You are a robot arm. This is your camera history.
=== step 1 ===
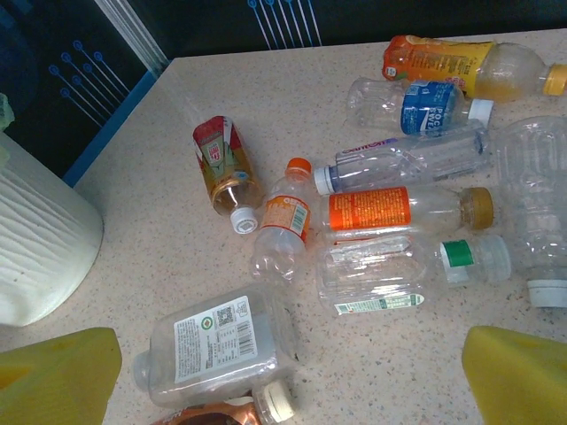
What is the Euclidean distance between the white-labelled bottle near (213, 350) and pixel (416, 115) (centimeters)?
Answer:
approx 32.7 cm
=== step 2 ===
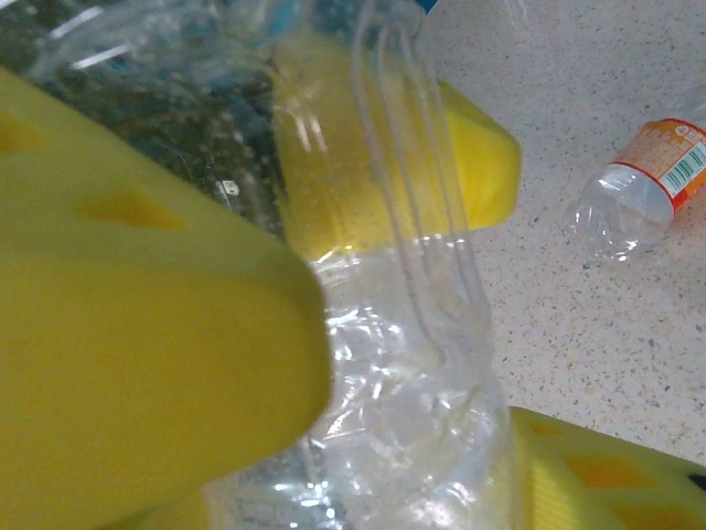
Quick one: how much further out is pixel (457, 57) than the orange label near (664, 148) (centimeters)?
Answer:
My estimate is 28.8 cm.
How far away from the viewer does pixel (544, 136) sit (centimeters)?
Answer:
Looks like 40.5 cm.
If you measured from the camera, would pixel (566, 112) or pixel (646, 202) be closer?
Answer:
Pixel (646, 202) is closer to the camera.
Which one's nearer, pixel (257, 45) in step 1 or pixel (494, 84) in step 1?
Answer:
Looks like pixel (494, 84) in step 1.
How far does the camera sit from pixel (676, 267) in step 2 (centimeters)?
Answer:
Around 28.4 cm.
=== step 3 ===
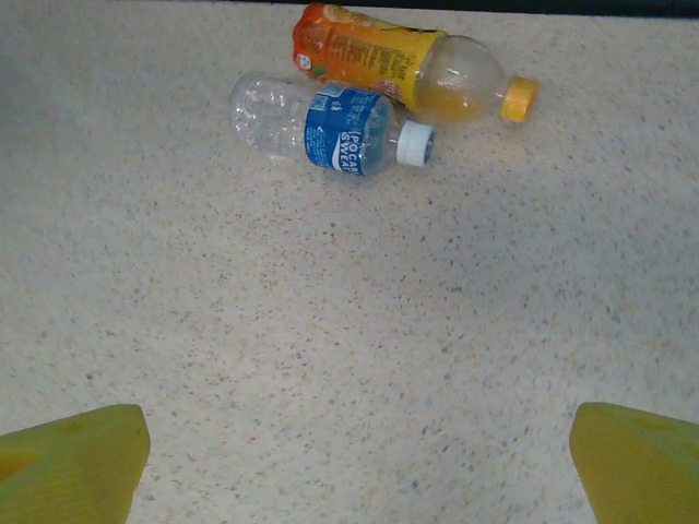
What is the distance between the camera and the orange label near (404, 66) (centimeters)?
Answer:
It's 32.1 cm away.
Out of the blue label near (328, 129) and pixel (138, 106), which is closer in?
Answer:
Going with the blue label near (328, 129).
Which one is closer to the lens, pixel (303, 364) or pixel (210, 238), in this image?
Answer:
The nearer one is pixel (303, 364).
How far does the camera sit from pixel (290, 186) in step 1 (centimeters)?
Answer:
39.2 cm, roughly.
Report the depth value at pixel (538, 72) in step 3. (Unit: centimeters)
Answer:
Pixel (538, 72) in step 3 sits about 36.3 cm away.
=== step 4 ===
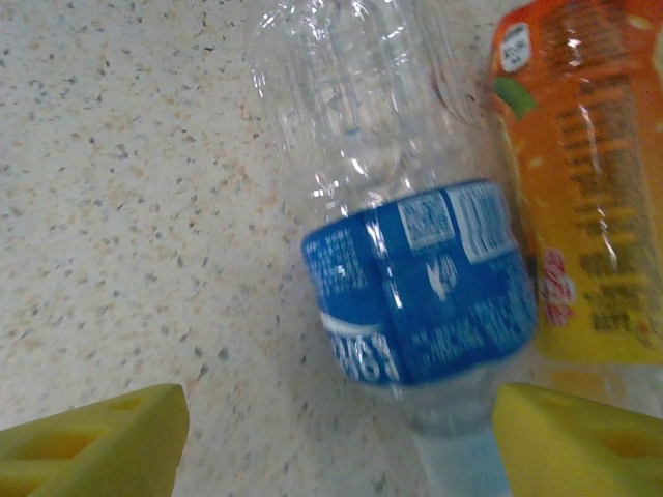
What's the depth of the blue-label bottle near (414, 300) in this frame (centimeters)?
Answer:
I'd estimate 9.9 cm.
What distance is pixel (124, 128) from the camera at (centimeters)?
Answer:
Maybe 15.0 cm.
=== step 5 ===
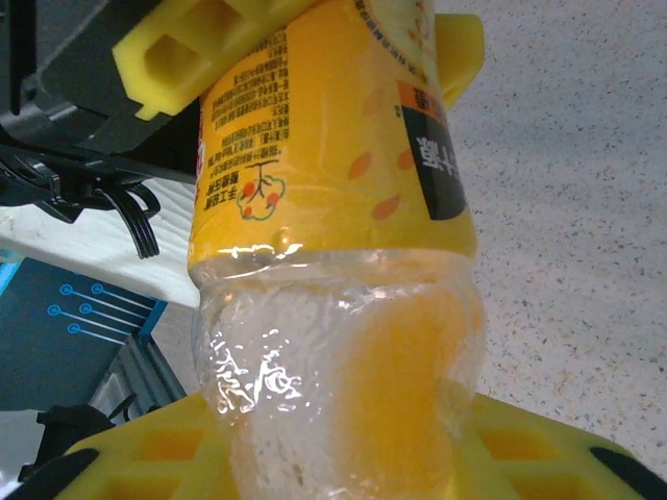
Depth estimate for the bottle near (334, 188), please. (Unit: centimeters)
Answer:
6.9 cm, roughly.
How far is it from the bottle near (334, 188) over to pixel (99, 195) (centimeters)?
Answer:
Around 11.5 cm, point to point.
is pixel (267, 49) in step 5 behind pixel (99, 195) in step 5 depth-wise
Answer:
No
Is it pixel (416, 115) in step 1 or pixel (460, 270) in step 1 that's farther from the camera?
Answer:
Pixel (416, 115) in step 1 sits farther back.
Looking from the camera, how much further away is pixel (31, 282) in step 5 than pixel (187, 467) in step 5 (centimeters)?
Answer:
About 55.2 cm.
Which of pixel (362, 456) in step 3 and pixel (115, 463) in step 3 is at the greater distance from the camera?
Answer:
Pixel (362, 456) in step 3 is farther.
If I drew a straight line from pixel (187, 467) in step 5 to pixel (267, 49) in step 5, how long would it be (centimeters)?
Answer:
roughly 7.0 cm
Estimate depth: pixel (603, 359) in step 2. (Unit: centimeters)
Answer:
Estimated at 28.8 cm.
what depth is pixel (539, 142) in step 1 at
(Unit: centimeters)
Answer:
I'd say 29.4 cm.
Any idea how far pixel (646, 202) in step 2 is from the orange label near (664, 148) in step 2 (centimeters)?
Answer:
~3.5 cm
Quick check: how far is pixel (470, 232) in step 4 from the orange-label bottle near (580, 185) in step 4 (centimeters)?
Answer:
It's about 5.1 cm.
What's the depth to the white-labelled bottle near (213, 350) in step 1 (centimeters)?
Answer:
I'd estimate 32.0 cm.
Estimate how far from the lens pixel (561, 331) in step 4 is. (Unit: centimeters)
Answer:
Around 13.1 cm.
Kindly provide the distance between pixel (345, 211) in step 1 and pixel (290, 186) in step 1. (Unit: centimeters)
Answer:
I get 8.2 cm.
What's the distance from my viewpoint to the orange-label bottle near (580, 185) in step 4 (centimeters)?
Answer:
The camera is 12.5 cm from the orange-label bottle near (580, 185) in step 4.
